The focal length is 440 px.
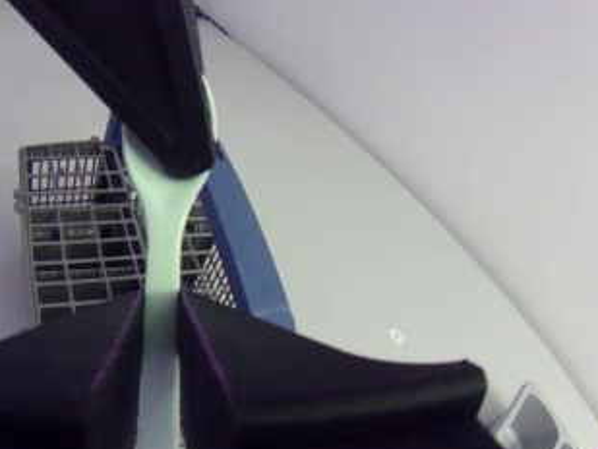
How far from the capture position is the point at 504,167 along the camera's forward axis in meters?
0.618

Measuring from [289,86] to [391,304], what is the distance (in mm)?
492

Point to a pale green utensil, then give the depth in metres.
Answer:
(167, 246), 0.108 metres

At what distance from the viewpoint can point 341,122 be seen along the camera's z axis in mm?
790

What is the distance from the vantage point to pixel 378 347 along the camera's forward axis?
0.455 metres

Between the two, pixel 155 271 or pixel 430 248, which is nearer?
pixel 155 271

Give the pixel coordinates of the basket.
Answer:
[82, 227]

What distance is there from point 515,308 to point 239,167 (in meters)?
0.494

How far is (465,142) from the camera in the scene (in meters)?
0.648

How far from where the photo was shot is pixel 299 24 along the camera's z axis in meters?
0.784

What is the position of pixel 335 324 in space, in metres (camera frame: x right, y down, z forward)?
(0.041, 0.102, 0.450)

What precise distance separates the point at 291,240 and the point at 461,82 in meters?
0.370

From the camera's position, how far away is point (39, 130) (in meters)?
0.447

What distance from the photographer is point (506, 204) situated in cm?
63.0

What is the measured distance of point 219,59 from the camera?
790 millimetres

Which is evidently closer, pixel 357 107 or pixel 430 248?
pixel 430 248

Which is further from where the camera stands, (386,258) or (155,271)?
(386,258)

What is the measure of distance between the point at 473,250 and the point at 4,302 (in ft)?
2.134

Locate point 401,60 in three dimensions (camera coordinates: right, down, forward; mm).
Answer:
(181, -257, 678)
